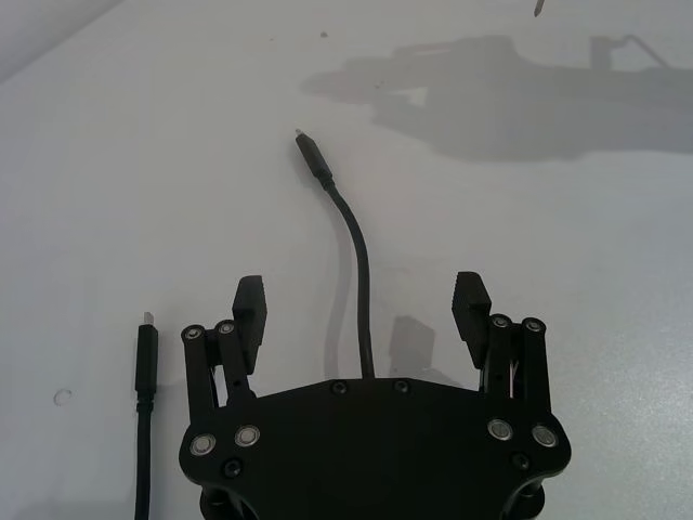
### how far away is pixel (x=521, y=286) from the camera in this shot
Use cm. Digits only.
18.2

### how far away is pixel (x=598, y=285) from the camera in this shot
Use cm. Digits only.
18.2

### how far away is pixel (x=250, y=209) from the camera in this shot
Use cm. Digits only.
20.8

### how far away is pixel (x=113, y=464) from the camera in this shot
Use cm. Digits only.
14.7

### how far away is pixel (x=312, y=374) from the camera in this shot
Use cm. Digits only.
16.2

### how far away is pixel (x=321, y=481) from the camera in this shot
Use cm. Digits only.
8.6

